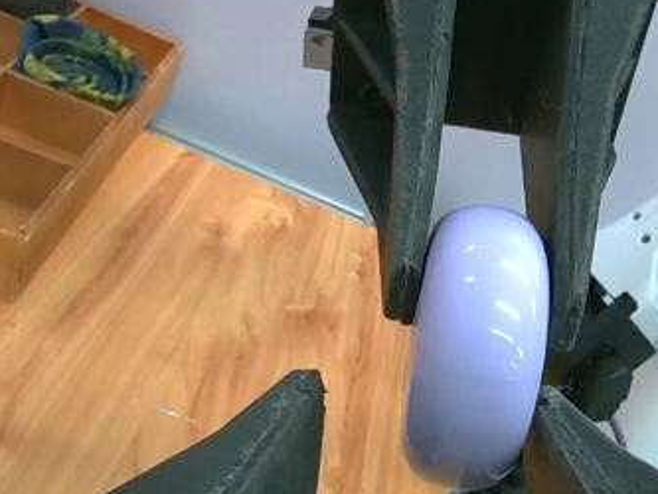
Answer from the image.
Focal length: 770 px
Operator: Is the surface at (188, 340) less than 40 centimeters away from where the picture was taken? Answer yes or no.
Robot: No.
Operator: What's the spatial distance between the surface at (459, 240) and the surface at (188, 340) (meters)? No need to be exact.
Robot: 0.41 meters.
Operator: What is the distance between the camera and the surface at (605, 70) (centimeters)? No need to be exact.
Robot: 13 centimeters.
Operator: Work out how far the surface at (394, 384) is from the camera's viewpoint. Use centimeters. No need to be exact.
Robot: 55 centimeters.
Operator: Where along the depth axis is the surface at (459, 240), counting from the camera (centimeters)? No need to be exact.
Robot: 12 centimeters.
